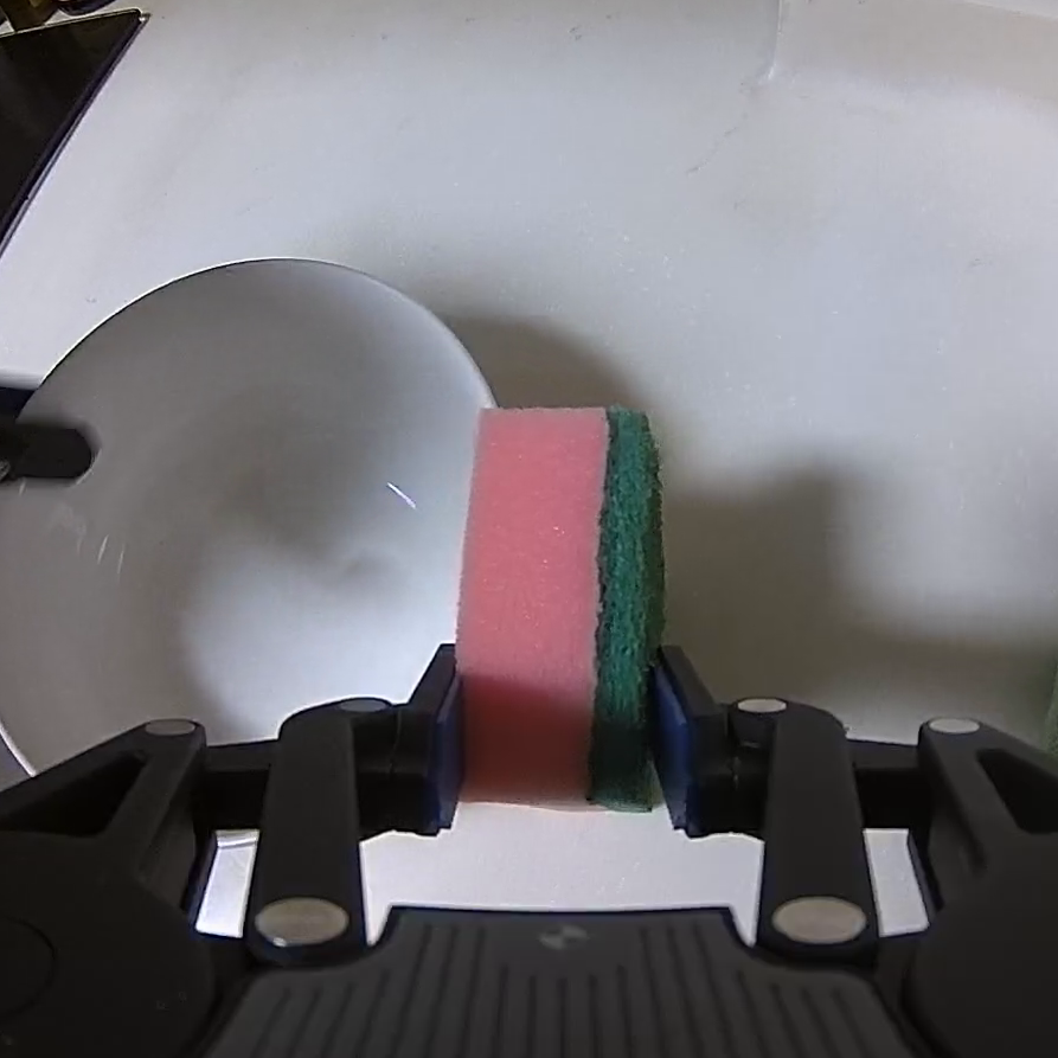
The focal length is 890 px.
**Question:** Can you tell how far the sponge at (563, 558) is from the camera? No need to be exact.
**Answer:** around 0.14 m

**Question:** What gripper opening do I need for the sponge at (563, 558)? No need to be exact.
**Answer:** around 0.03 m

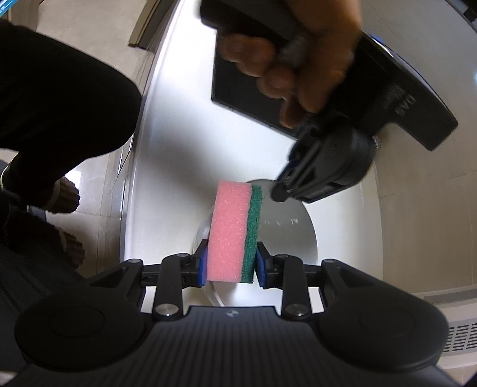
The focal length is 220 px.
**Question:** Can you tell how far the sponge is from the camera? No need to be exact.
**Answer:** around 0.12 m

